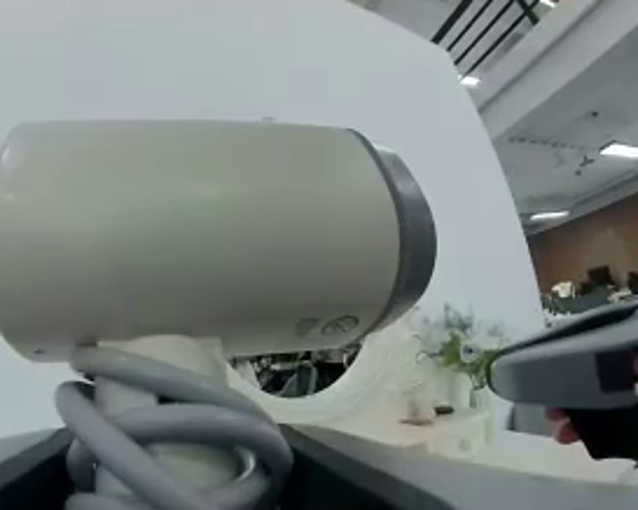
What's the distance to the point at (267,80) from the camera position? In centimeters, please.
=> Approx. 100 centimeters.
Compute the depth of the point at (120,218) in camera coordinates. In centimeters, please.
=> Approx. 6 centimeters.
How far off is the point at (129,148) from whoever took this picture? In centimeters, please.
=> Approx. 7 centimeters.
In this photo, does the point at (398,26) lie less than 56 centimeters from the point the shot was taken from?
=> No.
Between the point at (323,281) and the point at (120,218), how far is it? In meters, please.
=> Approx. 0.05 meters.
